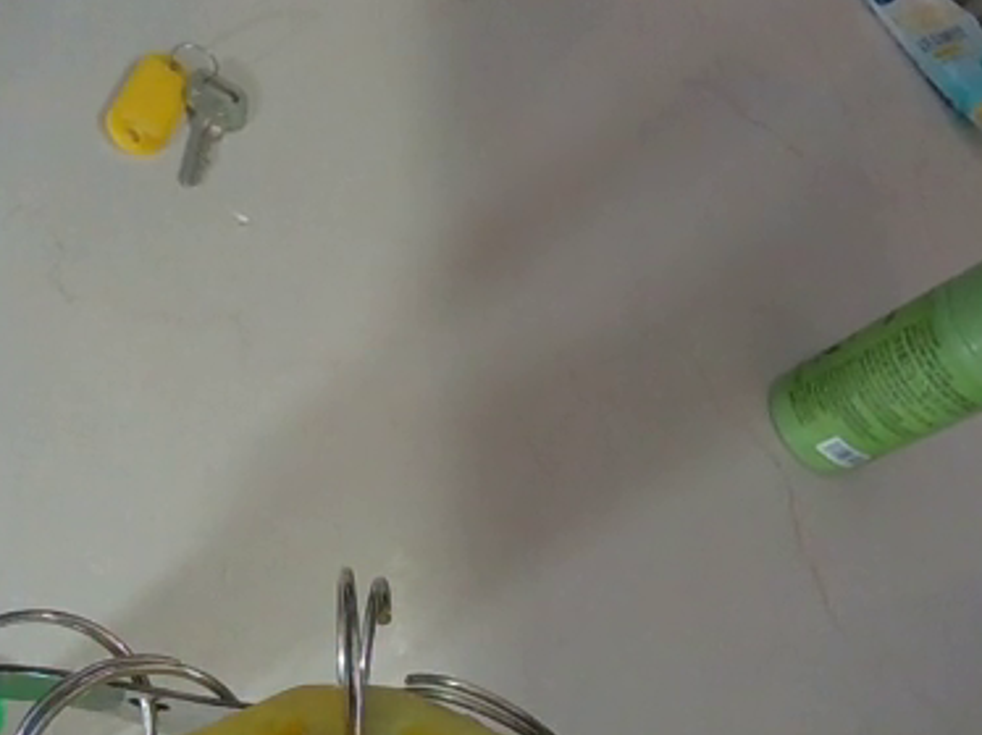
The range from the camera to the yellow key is 36.0 centimeters.
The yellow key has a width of 2.4 centimeters.
